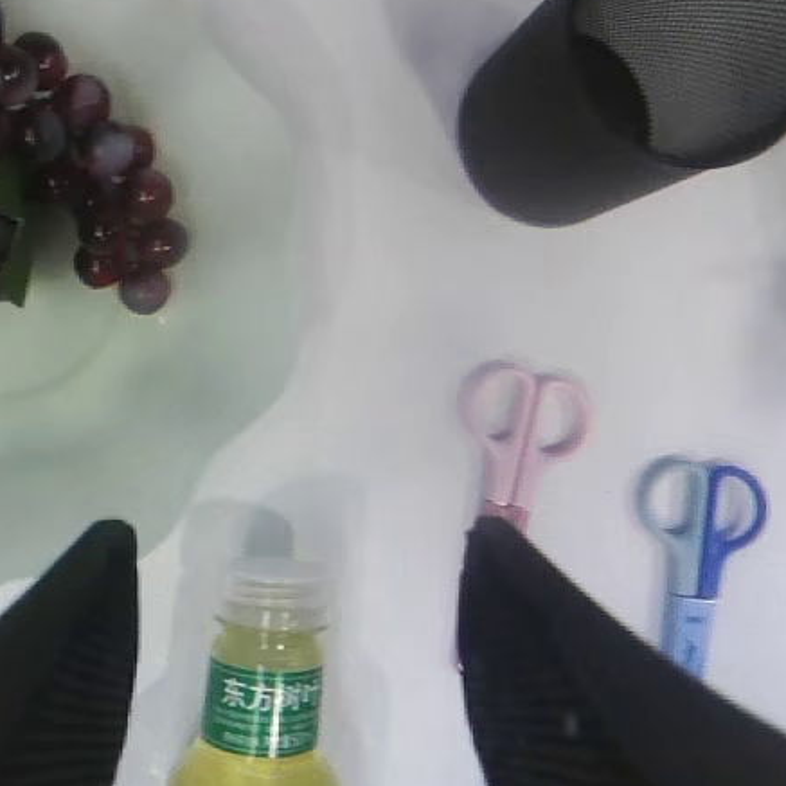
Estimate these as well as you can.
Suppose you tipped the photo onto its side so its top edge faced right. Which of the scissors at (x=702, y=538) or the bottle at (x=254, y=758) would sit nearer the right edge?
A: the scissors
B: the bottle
A
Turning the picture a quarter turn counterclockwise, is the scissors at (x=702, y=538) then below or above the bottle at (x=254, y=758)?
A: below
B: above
B
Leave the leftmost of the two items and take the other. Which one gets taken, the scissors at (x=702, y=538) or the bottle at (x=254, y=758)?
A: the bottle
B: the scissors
B
